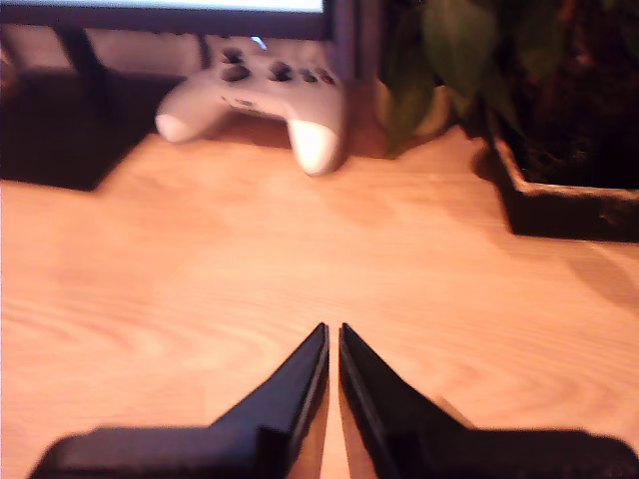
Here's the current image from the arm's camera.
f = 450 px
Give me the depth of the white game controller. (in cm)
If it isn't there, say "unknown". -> 37
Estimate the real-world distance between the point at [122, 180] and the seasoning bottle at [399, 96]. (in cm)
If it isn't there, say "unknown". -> unknown
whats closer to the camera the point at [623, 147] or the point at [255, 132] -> point at [623, 147]
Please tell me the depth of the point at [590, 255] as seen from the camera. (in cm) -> 28
